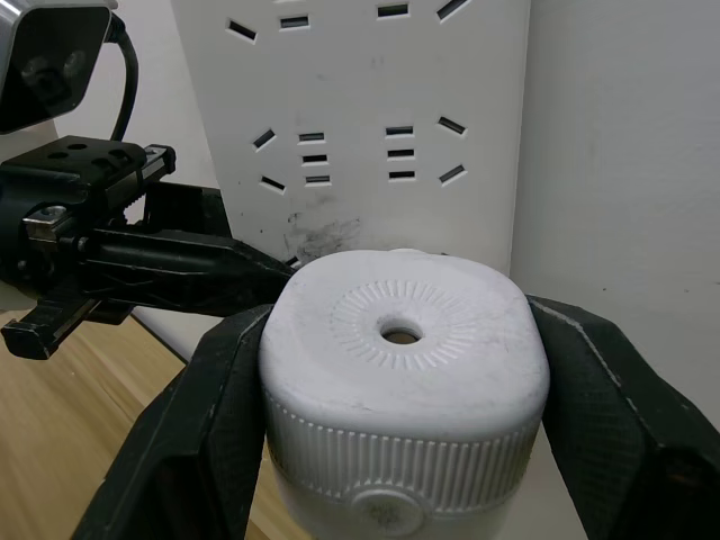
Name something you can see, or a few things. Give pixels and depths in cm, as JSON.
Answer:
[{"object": "mosquito repellent heater", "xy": [398, 371], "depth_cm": 7.7}]

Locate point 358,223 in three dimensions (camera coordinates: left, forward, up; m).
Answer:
(0.001, 0.127, 0.013)

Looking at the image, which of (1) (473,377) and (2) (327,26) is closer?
(1) (473,377)

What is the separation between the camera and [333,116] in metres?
0.113

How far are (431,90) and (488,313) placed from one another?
5.6cm

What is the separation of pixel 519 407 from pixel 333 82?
85mm

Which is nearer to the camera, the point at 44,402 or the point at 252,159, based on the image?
the point at 252,159

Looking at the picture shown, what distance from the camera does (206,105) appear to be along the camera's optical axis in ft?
0.375

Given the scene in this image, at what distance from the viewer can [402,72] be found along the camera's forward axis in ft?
0.346

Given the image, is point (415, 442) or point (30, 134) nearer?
point (415, 442)

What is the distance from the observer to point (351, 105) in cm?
11.1

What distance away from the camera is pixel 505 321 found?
0.088 metres

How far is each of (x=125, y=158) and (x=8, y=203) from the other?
4.0 centimetres

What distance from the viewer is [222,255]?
0.426 feet

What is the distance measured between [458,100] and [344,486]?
8.9cm

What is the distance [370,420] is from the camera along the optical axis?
0.069 meters

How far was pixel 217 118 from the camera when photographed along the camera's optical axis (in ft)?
0.381

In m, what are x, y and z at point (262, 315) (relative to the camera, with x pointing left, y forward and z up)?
(0.021, 0.094, -0.010)
